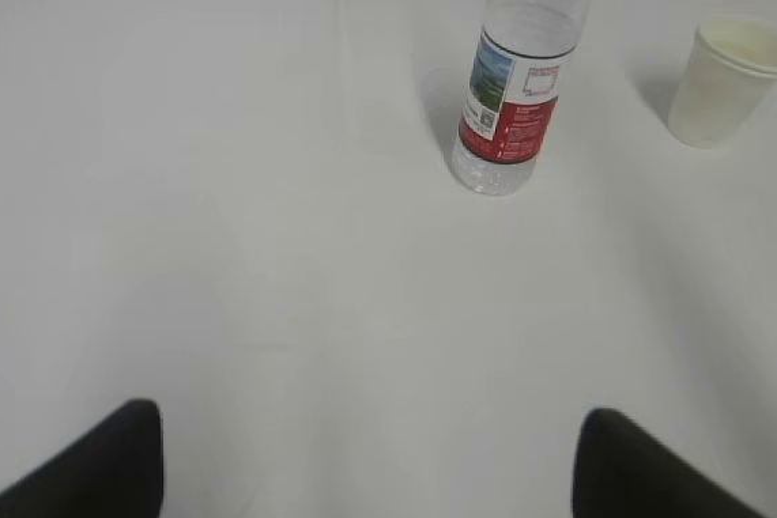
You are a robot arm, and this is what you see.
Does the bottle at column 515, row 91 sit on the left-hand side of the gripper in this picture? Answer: No
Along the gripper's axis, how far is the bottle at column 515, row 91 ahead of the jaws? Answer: 314 millimetres
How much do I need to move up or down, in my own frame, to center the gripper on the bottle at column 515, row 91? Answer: Up: 25 millimetres
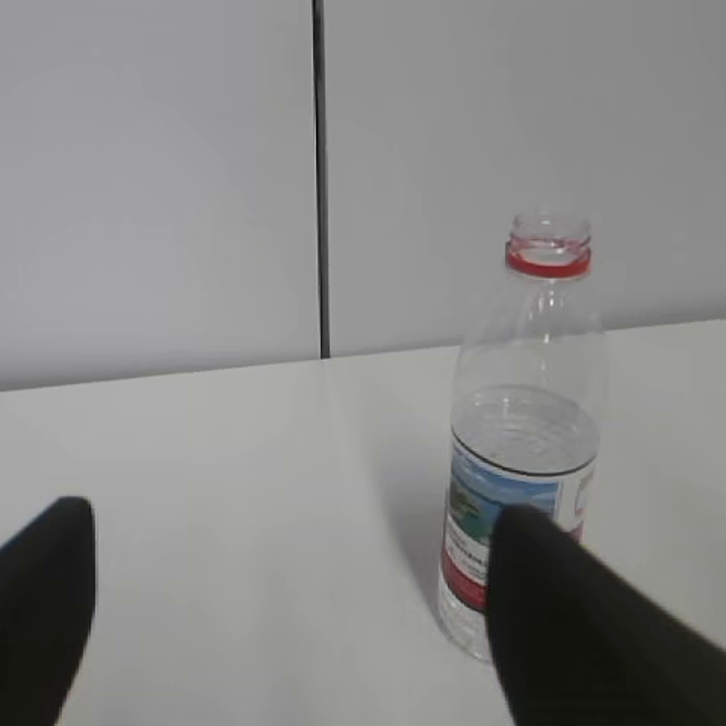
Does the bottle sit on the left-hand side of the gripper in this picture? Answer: No
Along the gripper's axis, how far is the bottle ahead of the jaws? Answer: 165 millimetres
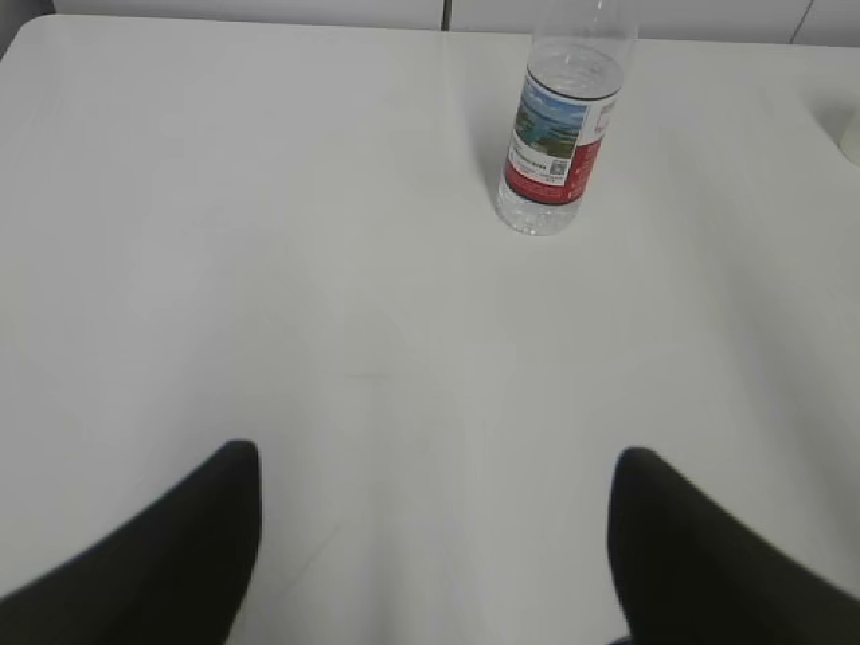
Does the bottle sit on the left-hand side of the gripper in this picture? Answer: No
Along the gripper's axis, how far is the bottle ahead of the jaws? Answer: 328 millimetres
